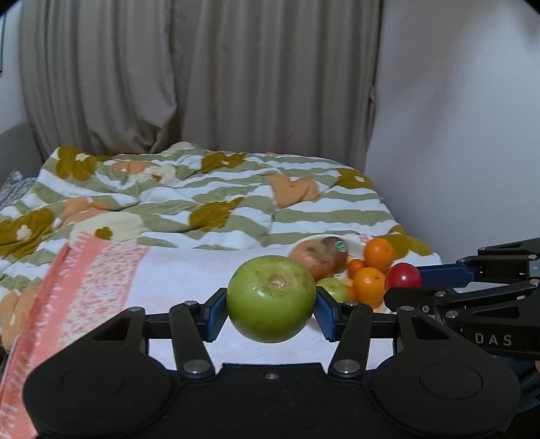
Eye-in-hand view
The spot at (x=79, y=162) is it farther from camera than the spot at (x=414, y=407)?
yes
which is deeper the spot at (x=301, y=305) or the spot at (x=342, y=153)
the spot at (x=342, y=153)
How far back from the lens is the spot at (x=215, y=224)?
0.802 metres
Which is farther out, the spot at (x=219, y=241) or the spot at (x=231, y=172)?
the spot at (x=231, y=172)
